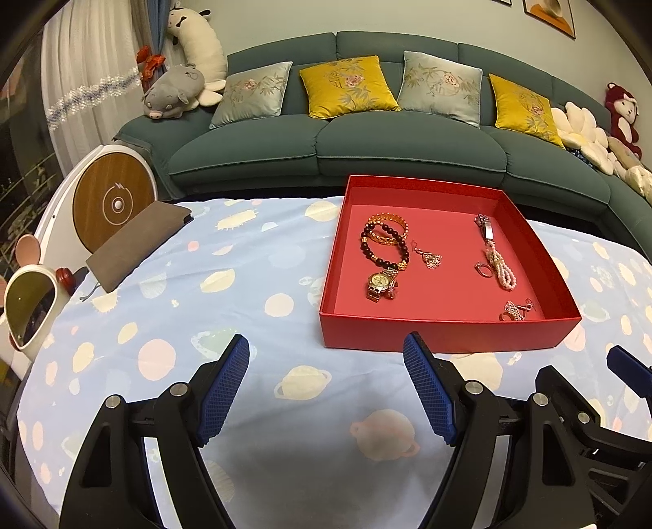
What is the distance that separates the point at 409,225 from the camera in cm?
32.2

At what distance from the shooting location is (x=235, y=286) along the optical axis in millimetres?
267

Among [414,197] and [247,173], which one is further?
[247,173]

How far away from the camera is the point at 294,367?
0.197 metres

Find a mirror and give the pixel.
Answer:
(29, 309)

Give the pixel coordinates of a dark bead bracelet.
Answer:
[377,248]

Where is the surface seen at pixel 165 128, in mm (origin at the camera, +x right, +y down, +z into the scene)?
(-770, -688, 868)

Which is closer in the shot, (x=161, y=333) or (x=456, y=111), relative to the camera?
(x=161, y=333)

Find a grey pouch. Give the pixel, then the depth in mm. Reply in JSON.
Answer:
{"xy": [137, 244], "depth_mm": 331}

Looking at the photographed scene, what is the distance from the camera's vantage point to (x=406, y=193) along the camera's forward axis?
0.338 meters

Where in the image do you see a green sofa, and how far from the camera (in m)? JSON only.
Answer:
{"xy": [367, 143], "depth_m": 0.761}

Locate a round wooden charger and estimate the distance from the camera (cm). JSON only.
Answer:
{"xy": [116, 204], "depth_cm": 72.0}

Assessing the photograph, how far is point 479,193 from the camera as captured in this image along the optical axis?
0.311m

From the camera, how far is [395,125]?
0.794 meters

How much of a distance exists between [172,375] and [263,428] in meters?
0.104

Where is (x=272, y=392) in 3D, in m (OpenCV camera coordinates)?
(-0.043, 0.094, 0.182)

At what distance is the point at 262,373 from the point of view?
193mm

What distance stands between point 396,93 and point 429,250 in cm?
112.3

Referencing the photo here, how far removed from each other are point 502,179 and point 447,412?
0.975 meters

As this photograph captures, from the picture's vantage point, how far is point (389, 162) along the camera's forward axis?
768mm

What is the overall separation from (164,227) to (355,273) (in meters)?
0.329

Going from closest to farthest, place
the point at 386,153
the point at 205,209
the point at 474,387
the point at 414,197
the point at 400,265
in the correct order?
the point at 474,387 → the point at 400,265 → the point at 414,197 → the point at 205,209 → the point at 386,153

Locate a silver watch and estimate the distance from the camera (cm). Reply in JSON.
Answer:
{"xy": [485, 228], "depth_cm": 29.2}
